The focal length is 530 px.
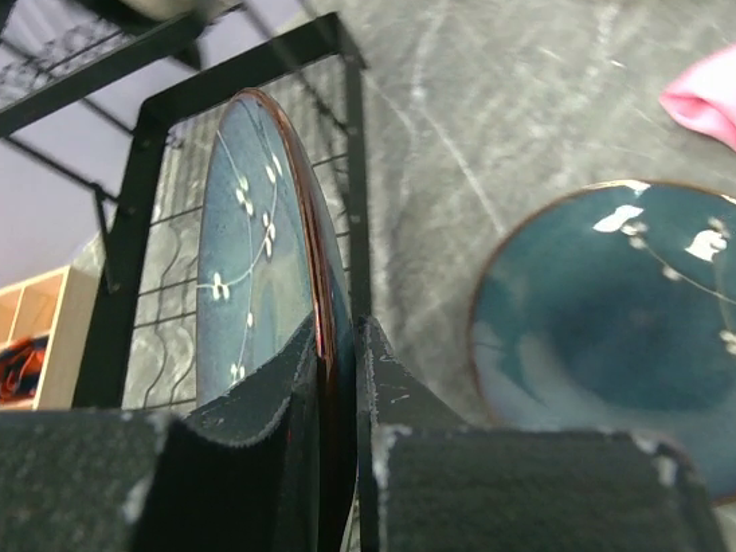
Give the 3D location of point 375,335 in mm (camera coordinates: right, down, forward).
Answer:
(2, 14, 123)

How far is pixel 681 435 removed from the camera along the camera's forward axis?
317 millimetres

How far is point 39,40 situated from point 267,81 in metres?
0.24

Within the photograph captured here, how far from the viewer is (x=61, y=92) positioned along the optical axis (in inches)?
13.63

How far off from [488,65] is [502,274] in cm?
23.8

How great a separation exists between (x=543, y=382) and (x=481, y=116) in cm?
25.8

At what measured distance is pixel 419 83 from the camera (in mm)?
539

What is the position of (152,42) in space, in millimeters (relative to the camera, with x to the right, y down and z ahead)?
(-133, -144, 317)

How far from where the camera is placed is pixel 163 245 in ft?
1.98

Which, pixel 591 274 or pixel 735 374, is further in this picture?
pixel 591 274

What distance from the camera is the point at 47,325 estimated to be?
23.24 inches

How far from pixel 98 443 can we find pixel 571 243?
1.272 ft

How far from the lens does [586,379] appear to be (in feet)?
1.16

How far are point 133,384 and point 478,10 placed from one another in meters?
0.53

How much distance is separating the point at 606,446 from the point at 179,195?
66.9 centimetres

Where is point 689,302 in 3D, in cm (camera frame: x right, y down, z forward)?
(21.1, 1.8, 34.3)

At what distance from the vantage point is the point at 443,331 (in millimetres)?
424

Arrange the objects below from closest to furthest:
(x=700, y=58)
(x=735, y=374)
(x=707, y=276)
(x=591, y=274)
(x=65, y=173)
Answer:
(x=735, y=374), (x=707, y=276), (x=591, y=274), (x=700, y=58), (x=65, y=173)

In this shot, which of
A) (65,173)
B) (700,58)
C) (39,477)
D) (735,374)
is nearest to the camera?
(39,477)

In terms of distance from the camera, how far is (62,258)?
700 mm

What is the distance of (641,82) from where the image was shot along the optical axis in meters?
0.43

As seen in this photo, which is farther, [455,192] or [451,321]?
[455,192]

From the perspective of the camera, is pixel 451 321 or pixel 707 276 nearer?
pixel 707 276
